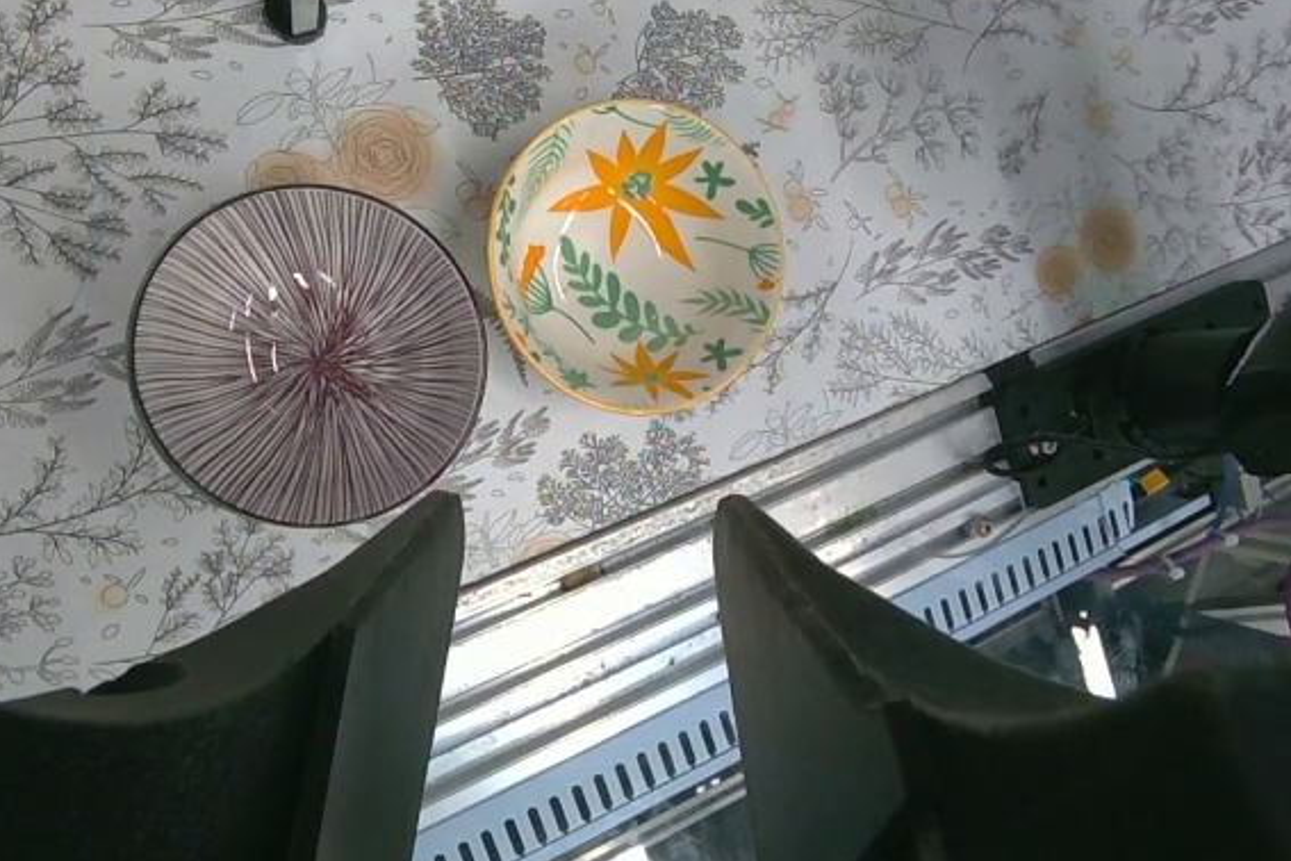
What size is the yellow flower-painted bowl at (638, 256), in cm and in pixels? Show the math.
Physical size: about 12.2 cm
Opposite edges: (636, 101), (636, 415)
Apparent size = 415 - 101 = 314 px
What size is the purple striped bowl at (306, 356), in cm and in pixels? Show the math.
Physical size: about 11.2 cm
Opposite edges: (131, 368), (483, 344)
Apparent size = sqrt((483 - 131)^2 + (368 - 344)^2) = 353 px
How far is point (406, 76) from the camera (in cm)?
36.6
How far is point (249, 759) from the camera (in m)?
0.06
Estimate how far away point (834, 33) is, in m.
0.43
